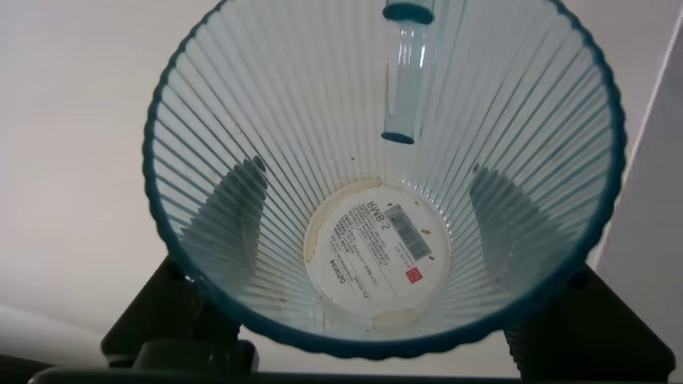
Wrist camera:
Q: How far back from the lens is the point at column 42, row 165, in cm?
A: 38.6 centimetres.
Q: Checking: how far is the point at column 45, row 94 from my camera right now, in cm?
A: 37.4 centimetres.
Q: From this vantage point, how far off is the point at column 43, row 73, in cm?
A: 36.9 centimetres.
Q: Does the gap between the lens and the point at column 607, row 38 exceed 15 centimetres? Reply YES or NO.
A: YES.
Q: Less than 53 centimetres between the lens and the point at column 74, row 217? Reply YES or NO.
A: YES.
